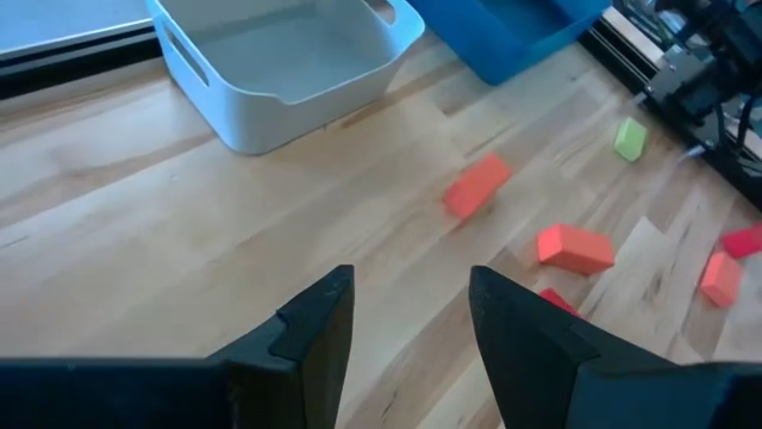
Query: Tracing a straight line with your finger from the orange cube seen at [720, 280] toward the orange block seen at [469, 192], do you move right or left?
Result: left
Query: With pixel x growing to the right, is the x of the orange block seen at [469, 192] minus the x of the orange cube seen at [720, 280] negative or positive?
Result: negative
Query: After spinning the image a half circle, would the yellow-green cube seen at [634, 132] lie right or left of centre?
Result: left
